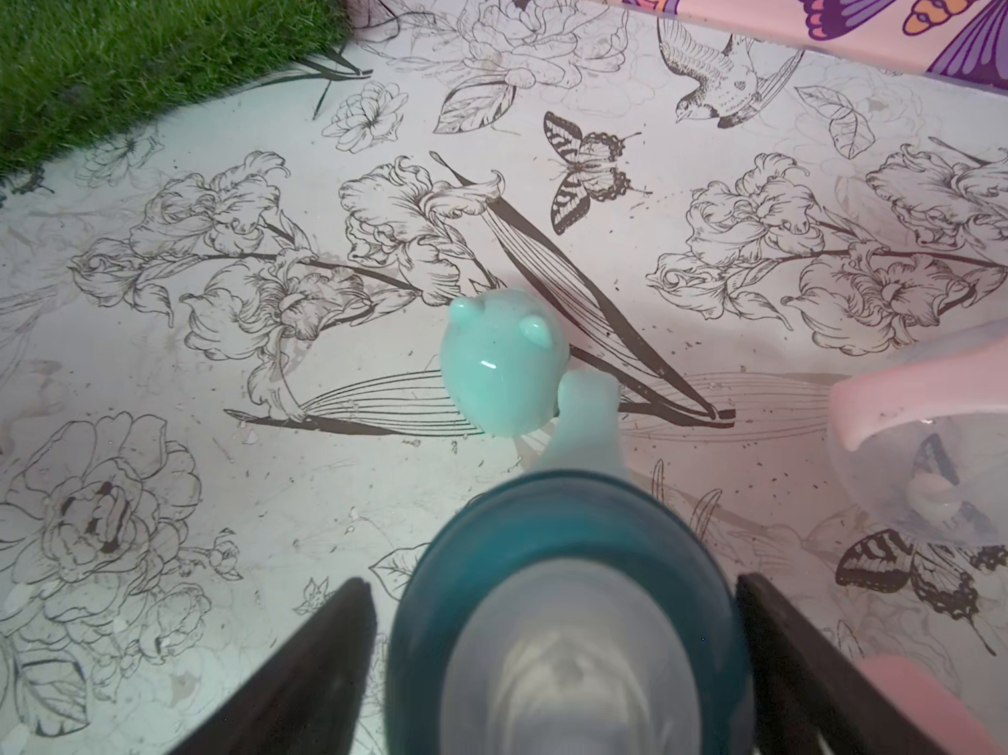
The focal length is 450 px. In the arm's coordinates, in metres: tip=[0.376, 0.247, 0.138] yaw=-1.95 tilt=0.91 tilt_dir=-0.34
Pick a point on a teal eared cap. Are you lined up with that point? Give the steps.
Teal eared cap: at (504, 365)
Where the gripper would land if lowered straight down: (564, 590)
Offset right in the image ≈ -0.025 m
Offset up in the image ≈ 0.085 m
Image right, in the arm's axes = (cos(yaw), sin(yaw)) = (cos(-1.95), sin(-1.95)) = (-0.370, -0.929)
Image up, in the arm's axes = (-sin(yaw), cos(yaw)) = (0.929, -0.370)
Move = offset right * image right + offset up * image up = -0.025 * (-0.370, -0.929) + 0.085 * (0.929, -0.370) = (0.088, -0.008) m
Target = tip + move = (0.376, 0.247) + (0.088, -0.008) = (0.464, 0.239) m
Length of the move = sqrt(0.088^2 + (-0.008)^2) = 0.088 m
Lined up (within 0.02 m)? 0.088 >= 0.02, so no
